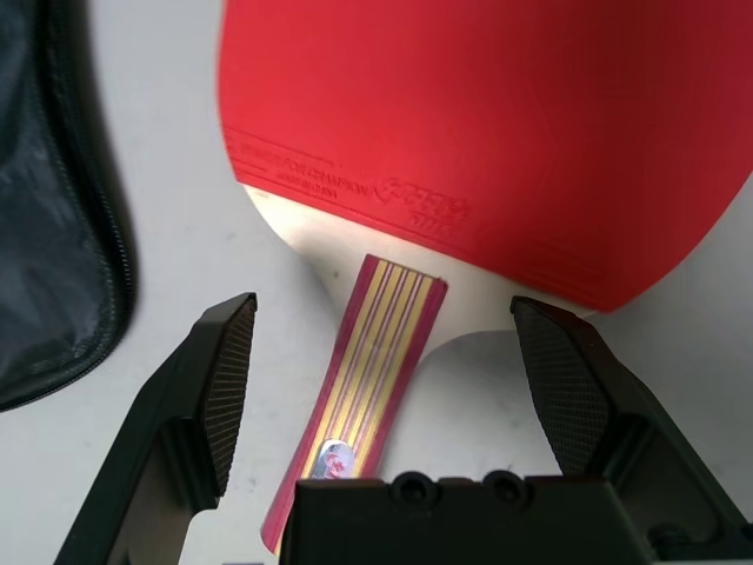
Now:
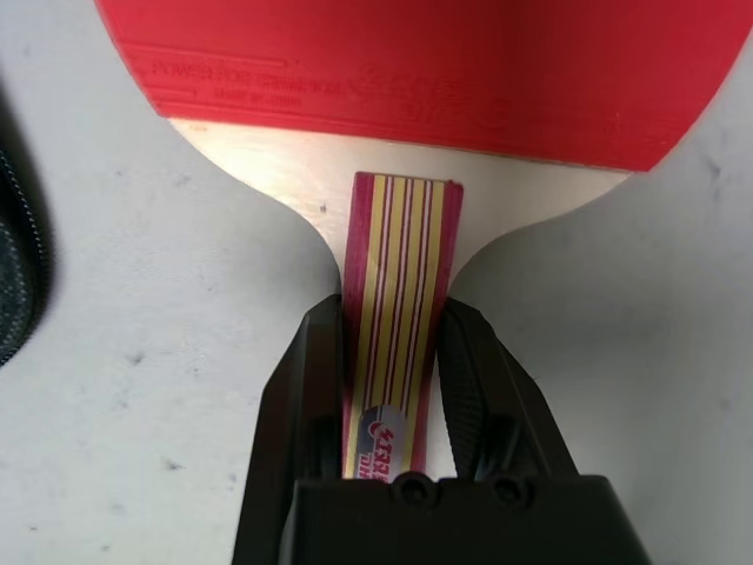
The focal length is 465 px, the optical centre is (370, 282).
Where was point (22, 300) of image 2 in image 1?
[112, 318]
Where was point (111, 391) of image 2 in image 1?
hidden
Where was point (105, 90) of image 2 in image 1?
[183, 169]
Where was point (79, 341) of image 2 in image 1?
[148, 354]
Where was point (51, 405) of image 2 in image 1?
[124, 402]
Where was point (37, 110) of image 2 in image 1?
[137, 182]
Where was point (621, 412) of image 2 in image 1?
hidden
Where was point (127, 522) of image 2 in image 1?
hidden
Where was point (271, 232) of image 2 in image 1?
[294, 279]
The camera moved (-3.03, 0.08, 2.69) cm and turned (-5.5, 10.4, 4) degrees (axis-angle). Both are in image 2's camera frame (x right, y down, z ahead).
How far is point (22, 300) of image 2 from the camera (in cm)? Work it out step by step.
Match in image 1: (112, 318)
Lens distortion: small
Without the rotation = (112, 318) rotated by (5.5, -10.4, -4) degrees = (-8, 298)
Parallax in x = -8 − 22 = -30 px
Pixels from centre = -8 − 370 = -378 px
Depth = (focal length × move right − pixels from centre × move ahead) / parallax = (465 × (-3.03) − (-378) × 2.69) / (-30) = (-1408.95 − (-1016.82)) / (-30) = -392.13 / (-30) = 13.1 cm
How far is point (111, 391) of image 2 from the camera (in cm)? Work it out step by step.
Match in image 1: hidden, so can't triangulate
Depth by eye ≈ 15.4 cm
